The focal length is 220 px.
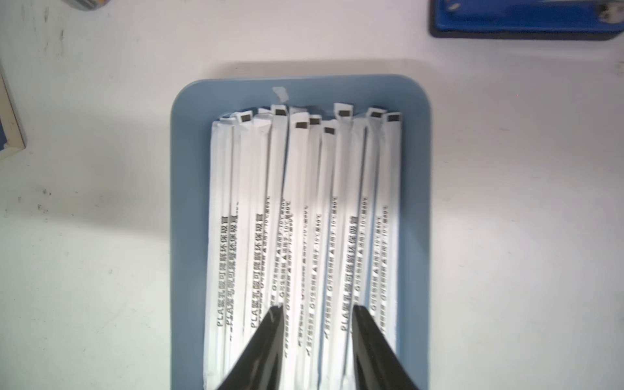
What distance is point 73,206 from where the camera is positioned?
7.99 inches

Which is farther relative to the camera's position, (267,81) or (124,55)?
(124,55)

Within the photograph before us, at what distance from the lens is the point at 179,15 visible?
0.195 meters

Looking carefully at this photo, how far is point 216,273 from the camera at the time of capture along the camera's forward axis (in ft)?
0.622

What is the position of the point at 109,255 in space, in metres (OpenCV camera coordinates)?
(-0.186, 0.053, 0.202)

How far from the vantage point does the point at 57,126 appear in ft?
0.665

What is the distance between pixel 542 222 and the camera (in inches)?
7.03

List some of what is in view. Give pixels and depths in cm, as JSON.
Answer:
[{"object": "straws", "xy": [304, 189], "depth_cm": 18.3}, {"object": "storage box", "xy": [417, 202], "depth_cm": 16.0}]

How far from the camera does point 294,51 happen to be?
0.189 m

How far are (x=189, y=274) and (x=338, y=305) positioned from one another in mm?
126

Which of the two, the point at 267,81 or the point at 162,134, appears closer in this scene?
the point at 267,81

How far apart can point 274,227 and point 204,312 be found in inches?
3.75

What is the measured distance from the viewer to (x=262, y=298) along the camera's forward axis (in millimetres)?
185

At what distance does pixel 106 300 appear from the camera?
0.665ft

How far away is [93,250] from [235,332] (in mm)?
152

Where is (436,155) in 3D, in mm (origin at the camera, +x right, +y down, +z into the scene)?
(105, -30, 183)

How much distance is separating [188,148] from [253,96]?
68mm
